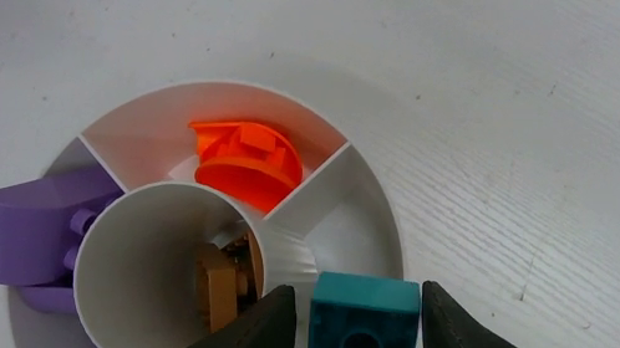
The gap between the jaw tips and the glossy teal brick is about 1.2 centimetres.
